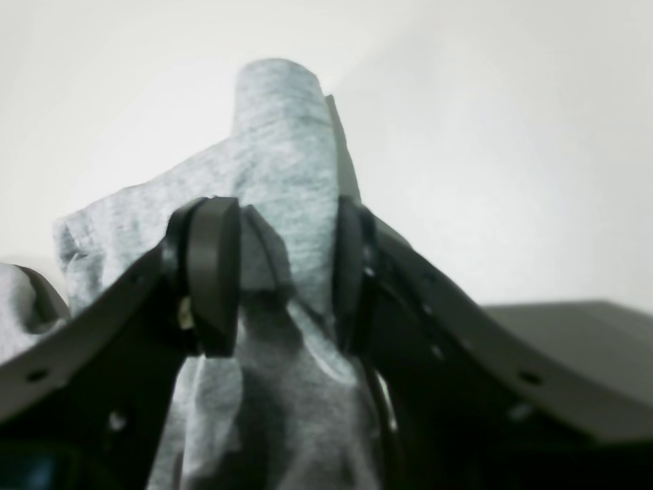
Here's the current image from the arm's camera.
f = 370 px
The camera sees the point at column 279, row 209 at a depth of 104 mm.
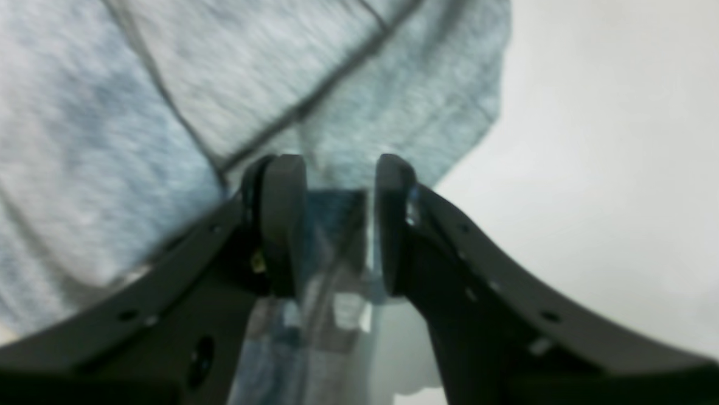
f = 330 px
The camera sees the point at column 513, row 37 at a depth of 110 mm.
